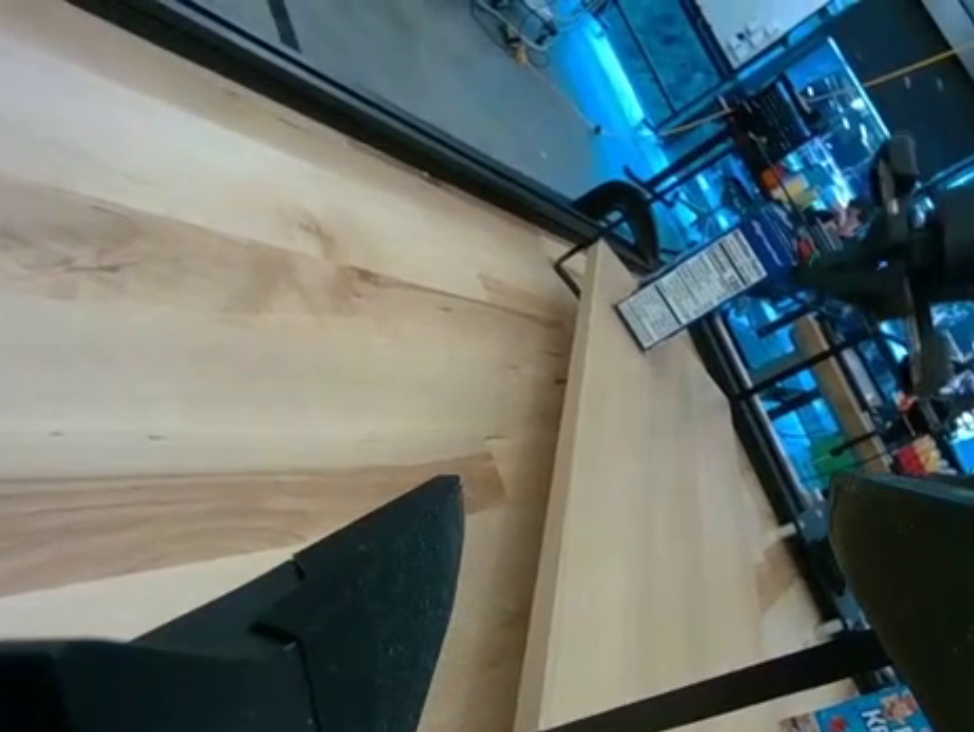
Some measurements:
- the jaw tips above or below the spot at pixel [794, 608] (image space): above
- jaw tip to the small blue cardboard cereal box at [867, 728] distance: 406 mm
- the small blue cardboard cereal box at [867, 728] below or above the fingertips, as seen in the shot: below
